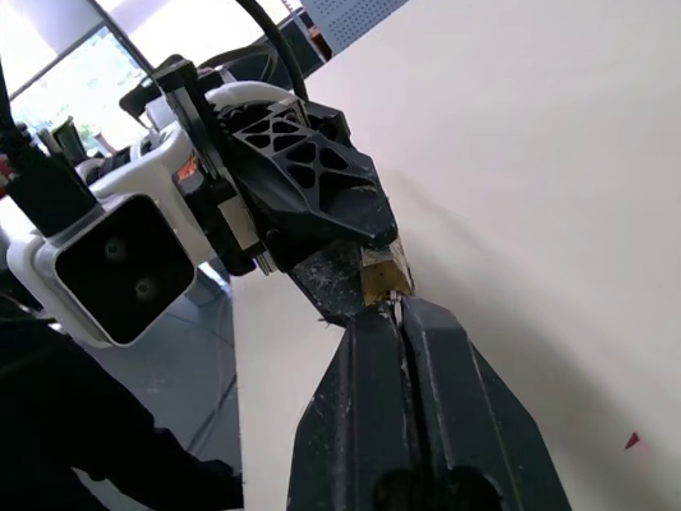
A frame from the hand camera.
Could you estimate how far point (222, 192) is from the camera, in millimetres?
162
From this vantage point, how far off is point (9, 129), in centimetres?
12.7
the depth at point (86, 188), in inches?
5.6
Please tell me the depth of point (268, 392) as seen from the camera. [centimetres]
28.3
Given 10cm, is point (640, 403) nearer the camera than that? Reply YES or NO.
NO
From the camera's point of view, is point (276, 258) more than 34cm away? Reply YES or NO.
NO
